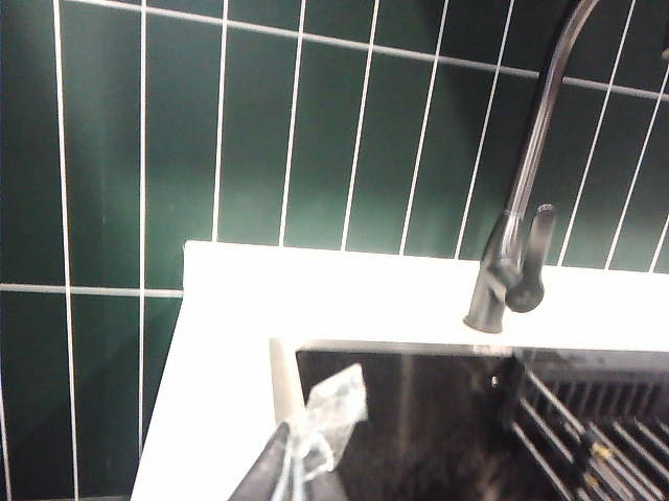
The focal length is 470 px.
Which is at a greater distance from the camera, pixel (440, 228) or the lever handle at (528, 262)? pixel (440, 228)
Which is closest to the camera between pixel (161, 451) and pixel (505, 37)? pixel (161, 451)
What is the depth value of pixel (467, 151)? 57.3 cm
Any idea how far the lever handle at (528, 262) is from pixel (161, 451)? 36.1 cm
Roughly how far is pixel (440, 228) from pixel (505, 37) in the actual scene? 22.9 cm
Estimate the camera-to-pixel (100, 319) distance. 54.5 cm
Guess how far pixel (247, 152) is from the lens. 52.1 cm
